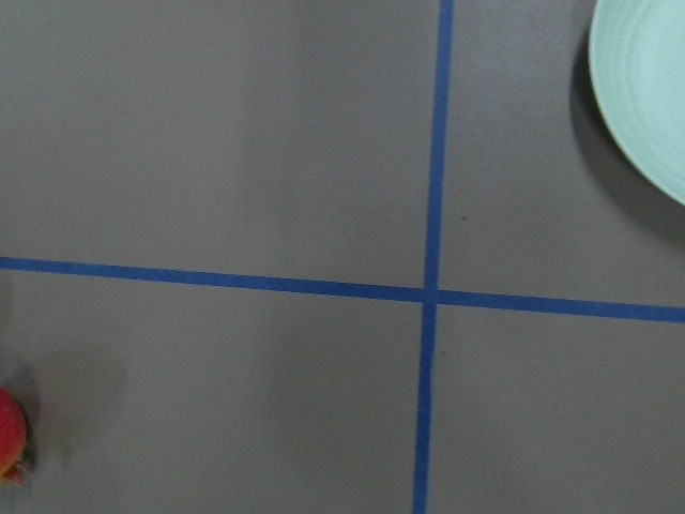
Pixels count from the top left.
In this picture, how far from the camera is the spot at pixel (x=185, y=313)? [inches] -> 14.8 in
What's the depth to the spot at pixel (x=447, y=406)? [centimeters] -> 34.1 cm
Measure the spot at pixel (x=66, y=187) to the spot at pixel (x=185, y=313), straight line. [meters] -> 0.145 m
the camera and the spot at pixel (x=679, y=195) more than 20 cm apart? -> yes
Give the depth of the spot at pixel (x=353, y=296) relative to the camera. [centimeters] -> 35.7 cm
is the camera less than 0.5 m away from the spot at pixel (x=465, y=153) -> yes
